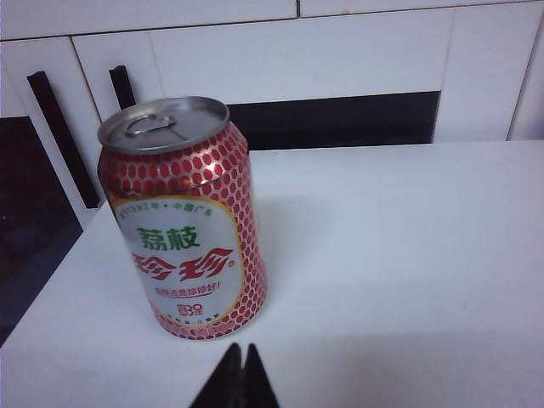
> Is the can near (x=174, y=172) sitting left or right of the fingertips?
Left
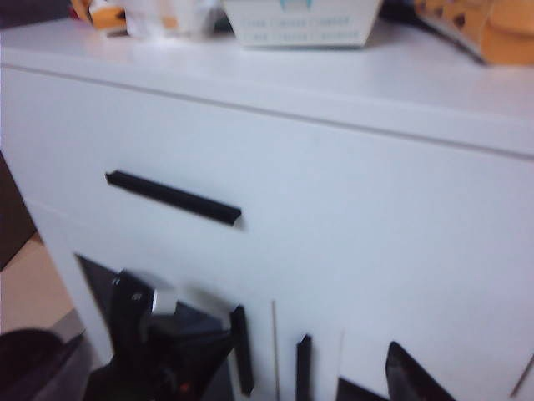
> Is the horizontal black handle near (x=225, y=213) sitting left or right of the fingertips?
Left
